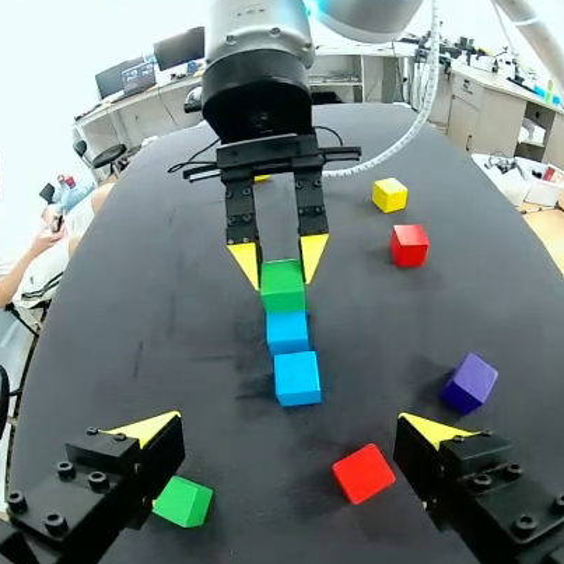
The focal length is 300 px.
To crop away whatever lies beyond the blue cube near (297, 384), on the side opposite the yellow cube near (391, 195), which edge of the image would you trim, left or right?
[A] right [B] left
B

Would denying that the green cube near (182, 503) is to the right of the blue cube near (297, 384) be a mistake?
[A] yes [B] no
B

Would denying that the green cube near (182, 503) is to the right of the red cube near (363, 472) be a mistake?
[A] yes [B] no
B

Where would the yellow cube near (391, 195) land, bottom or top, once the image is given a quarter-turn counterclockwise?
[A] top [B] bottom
A

